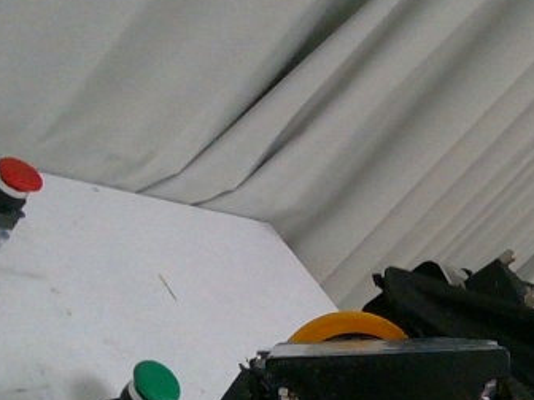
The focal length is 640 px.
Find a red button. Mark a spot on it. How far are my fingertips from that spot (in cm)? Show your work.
Where the fingertips would meet: at (369, 372), depth ≈ 10.2 cm
Red button: at (18, 173), depth ≈ 51.6 cm
Forward = object depth - fingertip depth = 51.6 - 10.2 = 41.4 cm
Right of the fingertips ≈ -25.1 cm
Down from the fingertips ≈ -7.5 cm
Total distance = sqrt(forward^2 + right^2 + down^2) = sqrt(41.4^2 + (-25.1)^2 + (-7.5)^2) = 49.0 cm
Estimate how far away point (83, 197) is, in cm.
71.9
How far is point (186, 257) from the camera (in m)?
0.796
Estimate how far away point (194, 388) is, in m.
0.605
